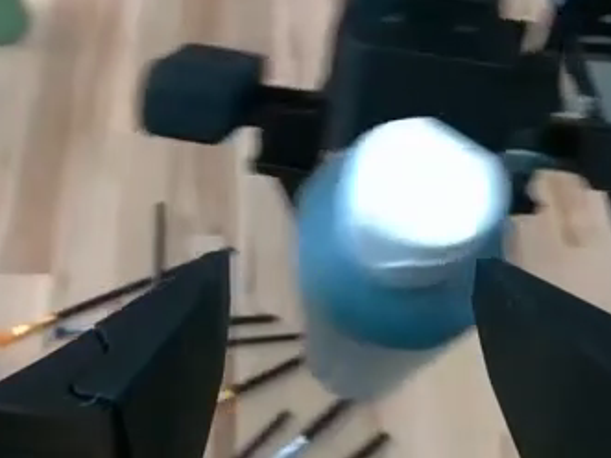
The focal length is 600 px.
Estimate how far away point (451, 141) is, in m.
0.111
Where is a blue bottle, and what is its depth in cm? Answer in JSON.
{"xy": [403, 200], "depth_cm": 10.4}
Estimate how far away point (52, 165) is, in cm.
45.9
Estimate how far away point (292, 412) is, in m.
0.405
